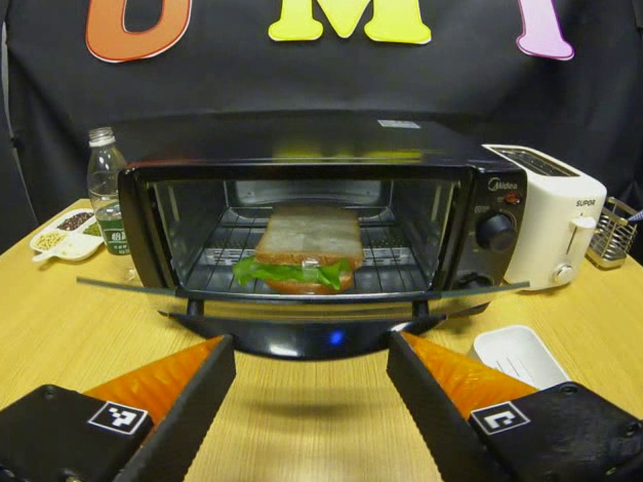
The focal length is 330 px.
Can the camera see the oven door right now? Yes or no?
Yes
